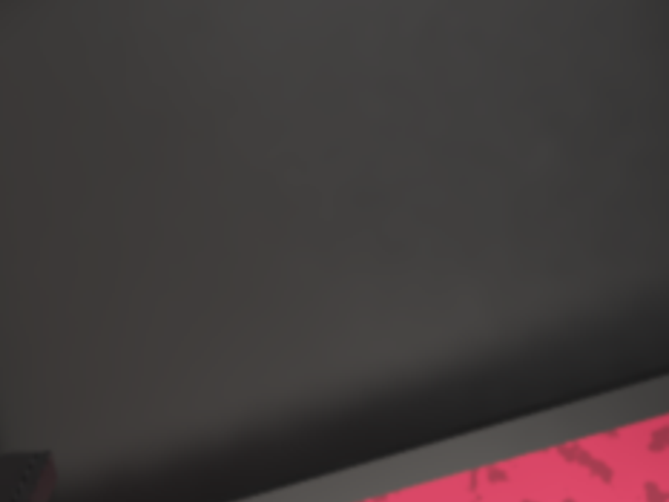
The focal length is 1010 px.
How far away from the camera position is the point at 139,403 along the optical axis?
262 millimetres

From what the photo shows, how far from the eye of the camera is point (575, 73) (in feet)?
0.771

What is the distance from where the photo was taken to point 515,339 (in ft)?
0.771

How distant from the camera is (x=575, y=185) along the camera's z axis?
0.233m

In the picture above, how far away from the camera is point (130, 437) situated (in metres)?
0.262

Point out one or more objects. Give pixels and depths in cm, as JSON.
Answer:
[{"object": "tray", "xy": [277, 162], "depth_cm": 25.4}]

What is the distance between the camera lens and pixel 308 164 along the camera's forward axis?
0.827 feet

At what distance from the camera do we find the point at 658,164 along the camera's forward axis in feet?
0.749

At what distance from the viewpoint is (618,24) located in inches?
9.17
